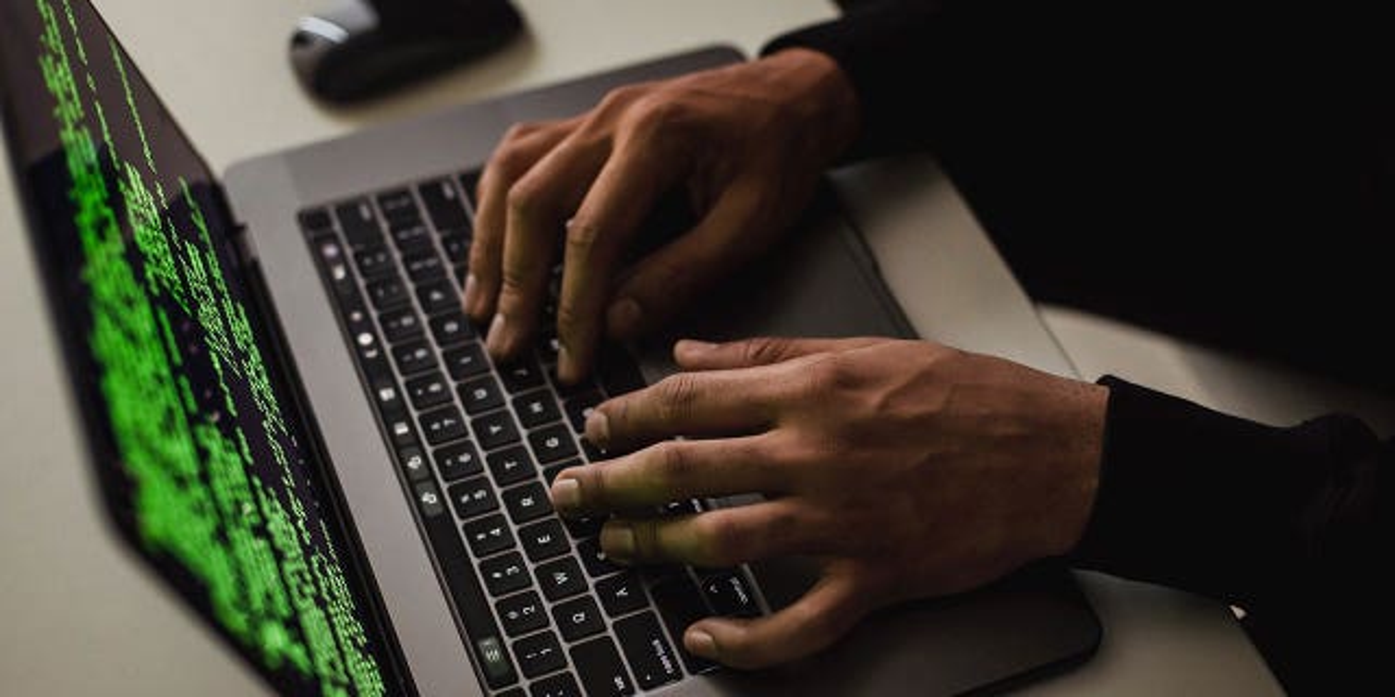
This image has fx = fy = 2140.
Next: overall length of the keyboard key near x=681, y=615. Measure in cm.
About 2.7 centimetres.
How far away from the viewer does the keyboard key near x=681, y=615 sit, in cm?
Around 58.5 centimetres.
